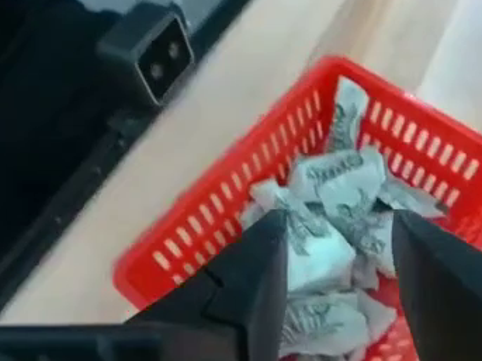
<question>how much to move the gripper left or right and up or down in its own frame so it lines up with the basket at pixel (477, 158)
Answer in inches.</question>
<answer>right 2.8 inches; down 0.9 inches</answer>
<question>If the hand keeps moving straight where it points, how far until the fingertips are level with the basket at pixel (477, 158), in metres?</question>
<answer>0.109 metres</answer>
